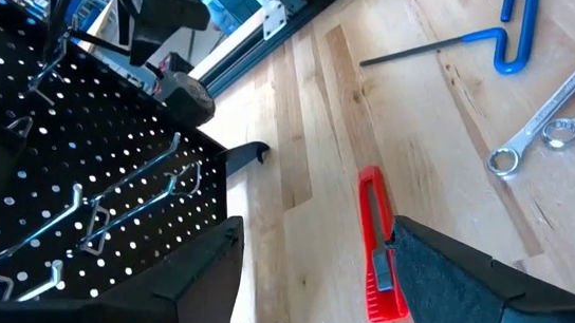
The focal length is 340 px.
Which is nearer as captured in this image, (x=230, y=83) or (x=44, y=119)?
(x=44, y=119)

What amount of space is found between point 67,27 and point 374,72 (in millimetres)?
326

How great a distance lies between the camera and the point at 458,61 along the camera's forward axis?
0.335 m

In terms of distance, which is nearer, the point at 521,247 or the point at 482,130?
the point at 521,247

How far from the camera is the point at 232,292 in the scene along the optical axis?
0.294 ft

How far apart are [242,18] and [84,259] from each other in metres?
2.419

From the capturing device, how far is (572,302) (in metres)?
0.056

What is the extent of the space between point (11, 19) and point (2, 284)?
24.6cm

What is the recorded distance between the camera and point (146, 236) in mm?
331

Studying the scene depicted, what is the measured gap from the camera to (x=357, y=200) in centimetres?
33.8

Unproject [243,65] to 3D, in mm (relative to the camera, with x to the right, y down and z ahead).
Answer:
(-81, -175, 635)

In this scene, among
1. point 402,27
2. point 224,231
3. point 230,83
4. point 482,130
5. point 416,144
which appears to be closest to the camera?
point 224,231

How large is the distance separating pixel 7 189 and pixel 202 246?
25.2 cm

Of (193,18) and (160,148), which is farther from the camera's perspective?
(160,148)

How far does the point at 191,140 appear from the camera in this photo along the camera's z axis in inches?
18.34

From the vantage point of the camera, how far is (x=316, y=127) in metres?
0.435

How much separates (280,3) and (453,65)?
376mm

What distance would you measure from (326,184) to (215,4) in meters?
2.333

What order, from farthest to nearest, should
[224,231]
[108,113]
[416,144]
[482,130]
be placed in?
[108,113] → [416,144] → [482,130] → [224,231]

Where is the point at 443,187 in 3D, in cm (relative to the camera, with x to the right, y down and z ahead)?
(13.1, 2.2, 28.6)

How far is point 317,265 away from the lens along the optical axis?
0.334 m

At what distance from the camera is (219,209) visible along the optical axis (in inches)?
17.38

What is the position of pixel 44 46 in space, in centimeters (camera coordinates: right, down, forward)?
(-23.5, -11.1, 33.4)
